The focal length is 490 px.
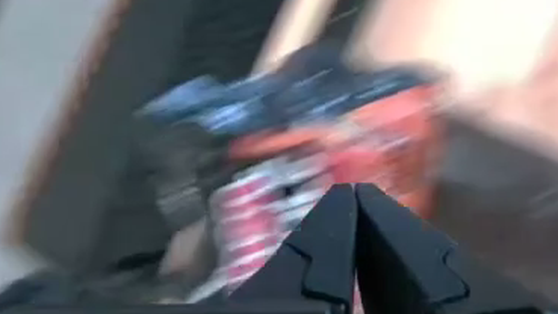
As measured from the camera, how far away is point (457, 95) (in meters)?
0.26

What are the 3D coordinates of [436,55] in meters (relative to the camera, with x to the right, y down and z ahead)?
(0.087, -0.056, 0.262)

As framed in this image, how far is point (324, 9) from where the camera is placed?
272mm

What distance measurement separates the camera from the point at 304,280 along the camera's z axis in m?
0.07

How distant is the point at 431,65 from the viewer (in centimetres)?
26.2

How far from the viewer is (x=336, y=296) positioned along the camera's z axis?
6.0cm

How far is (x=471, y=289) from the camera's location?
0.06 m

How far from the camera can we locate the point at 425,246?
0.243ft

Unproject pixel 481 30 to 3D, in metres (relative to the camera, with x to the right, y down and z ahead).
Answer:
(0.110, -0.068, 0.255)

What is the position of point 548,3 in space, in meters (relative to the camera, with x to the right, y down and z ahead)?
(0.143, -0.081, 0.245)

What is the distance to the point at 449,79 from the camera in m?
0.26

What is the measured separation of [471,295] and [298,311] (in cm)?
3.3

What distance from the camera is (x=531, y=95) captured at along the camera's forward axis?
0.803ft
